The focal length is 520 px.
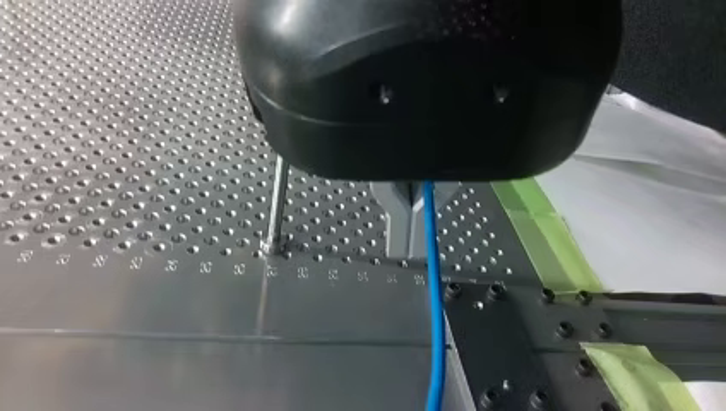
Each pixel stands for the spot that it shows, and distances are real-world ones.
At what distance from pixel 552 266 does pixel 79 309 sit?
1.043ft

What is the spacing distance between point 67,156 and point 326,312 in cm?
22.8

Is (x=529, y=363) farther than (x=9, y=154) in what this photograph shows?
No

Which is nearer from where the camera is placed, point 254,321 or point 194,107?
point 254,321

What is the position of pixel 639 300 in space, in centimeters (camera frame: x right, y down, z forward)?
(20.3, 5.9, 39.3)

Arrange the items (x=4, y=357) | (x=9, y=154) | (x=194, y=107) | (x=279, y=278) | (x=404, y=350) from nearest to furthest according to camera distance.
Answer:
(x=4, y=357)
(x=404, y=350)
(x=279, y=278)
(x=9, y=154)
(x=194, y=107)

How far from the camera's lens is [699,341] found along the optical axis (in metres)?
0.374

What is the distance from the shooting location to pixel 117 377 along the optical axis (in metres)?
0.254

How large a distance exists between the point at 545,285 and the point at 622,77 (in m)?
0.599

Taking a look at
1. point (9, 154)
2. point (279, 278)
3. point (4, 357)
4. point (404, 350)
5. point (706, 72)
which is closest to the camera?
point (4, 357)

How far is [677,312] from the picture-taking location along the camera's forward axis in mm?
394

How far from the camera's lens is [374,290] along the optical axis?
1.106ft

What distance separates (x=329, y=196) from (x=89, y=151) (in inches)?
7.13

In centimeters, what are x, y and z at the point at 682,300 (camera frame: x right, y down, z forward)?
(24.3, 6.1, 40.5)

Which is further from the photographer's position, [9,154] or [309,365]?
[9,154]

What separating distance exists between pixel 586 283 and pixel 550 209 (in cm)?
9.1

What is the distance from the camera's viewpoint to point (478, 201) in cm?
44.7

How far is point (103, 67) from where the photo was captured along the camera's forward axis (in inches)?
19.46

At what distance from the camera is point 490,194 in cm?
45.9

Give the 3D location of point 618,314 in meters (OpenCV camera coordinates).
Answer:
(0.179, 0.066, 0.373)

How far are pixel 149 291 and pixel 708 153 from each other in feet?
2.250

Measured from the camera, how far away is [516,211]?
44.6 centimetres

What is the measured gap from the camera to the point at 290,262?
1.119ft
